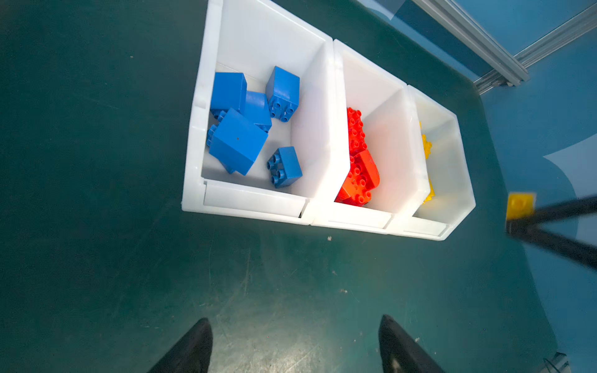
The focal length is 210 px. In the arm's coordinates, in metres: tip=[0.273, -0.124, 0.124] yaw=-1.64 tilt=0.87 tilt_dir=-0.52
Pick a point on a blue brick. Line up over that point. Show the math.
Blue brick: at (283, 163)
Where the gripper would land: (235, 292)
Offset right in the picture: about 0.031 m
Offset up in the picture: about 0.113 m
Picture right, in the arm's axes = (cos(yaw), sin(yaw)) = (cos(-1.64), sin(-1.64)) = (-0.069, -0.998)
Picture up, in the arm's axes = (-sin(yaw), cos(yaw)) = (0.998, -0.069)
Move = offset right * picture right + offset up * picture up = 0.031 * (-0.069, -0.998) + 0.113 * (0.998, -0.069) = (0.111, -0.039) m
New position = tip + move = (0.273, -0.124) + (0.111, -0.039) = (0.384, -0.163) m
Length of the move = sqrt(0.111^2 + (-0.039)^2) = 0.118 m
Lined up before the move (within 0.02 m)? 0.118 >= 0.02, so no
